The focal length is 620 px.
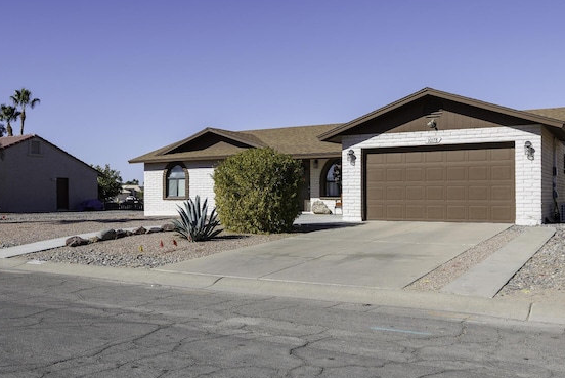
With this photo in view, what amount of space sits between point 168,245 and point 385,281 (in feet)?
22.6

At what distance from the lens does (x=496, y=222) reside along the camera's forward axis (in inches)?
780

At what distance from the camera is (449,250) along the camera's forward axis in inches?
533

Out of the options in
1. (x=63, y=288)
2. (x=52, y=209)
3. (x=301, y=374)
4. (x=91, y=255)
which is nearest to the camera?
(x=301, y=374)

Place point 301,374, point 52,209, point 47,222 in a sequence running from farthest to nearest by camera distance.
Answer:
point 52,209, point 47,222, point 301,374

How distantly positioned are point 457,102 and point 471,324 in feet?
45.5

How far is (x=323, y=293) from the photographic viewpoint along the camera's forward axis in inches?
378

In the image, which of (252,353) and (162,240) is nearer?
(252,353)

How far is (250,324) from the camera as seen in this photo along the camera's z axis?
24.6ft

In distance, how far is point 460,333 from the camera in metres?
7.05

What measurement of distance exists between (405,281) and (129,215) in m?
23.2

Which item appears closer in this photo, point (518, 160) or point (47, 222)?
point (518, 160)

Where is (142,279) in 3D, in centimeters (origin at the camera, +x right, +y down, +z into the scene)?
(-257, 166, 1130)

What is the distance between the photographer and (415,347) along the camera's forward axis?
20.9ft

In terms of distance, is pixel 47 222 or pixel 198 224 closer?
pixel 198 224

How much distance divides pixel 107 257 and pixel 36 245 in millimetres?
3494

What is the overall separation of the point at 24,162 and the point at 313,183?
21.2 meters

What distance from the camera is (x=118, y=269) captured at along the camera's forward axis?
12153 millimetres

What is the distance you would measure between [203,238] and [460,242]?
6482 millimetres

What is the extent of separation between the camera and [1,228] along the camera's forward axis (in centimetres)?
2126

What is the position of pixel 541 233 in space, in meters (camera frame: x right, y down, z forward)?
(7.00, 1.19, 16.61)

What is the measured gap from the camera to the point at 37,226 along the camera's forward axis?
21.9 metres

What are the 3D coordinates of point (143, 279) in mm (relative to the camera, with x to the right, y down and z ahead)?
(-2553, 1658, 11304)
